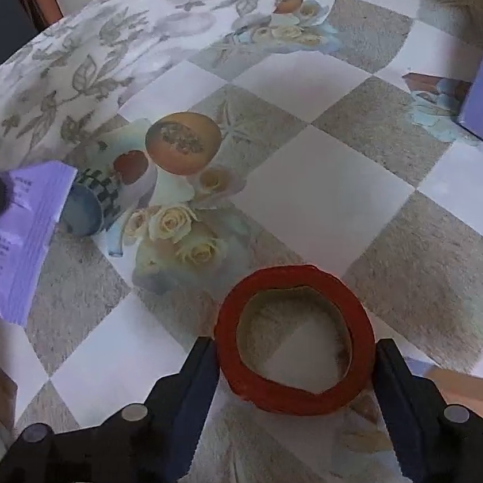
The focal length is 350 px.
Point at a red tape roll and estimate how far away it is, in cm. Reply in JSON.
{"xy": [270, 395], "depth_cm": 10.9}
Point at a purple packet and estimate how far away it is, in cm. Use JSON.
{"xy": [2, 252], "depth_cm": 9.7}
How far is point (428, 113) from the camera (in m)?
0.182
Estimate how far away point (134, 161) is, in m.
0.182
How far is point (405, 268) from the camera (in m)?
0.143
